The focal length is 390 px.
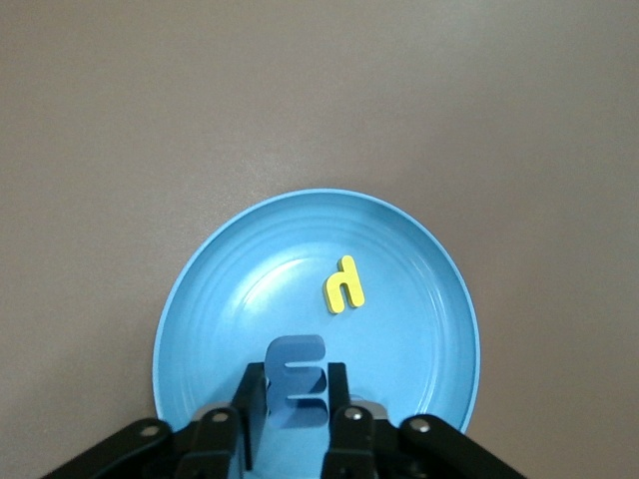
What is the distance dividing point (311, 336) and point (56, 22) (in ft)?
0.796

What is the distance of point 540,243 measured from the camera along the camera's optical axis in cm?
30.7

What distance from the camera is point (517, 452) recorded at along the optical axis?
0.904ft

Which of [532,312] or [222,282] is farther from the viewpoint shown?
[532,312]

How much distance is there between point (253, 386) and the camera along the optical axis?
0.138 m

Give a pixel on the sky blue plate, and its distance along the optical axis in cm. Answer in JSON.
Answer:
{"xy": [220, 300], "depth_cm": 22.9}

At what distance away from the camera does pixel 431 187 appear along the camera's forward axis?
0.940 ft

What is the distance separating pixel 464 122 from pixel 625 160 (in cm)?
17.0

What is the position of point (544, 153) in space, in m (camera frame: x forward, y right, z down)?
(0.321, 0.187, -0.074)

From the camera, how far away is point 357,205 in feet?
0.809

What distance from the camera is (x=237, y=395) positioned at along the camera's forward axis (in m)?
0.133

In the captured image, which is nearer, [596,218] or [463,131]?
[463,131]

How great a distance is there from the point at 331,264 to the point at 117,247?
0.423ft

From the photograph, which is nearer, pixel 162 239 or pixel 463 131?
pixel 162 239

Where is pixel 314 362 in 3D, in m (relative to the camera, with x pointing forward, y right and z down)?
(0.236, -0.005, 0.074)

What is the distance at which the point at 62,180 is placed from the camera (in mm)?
219

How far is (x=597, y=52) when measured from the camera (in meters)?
0.356

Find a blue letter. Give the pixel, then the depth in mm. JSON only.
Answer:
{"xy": [296, 384], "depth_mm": 144}

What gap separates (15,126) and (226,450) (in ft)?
0.740
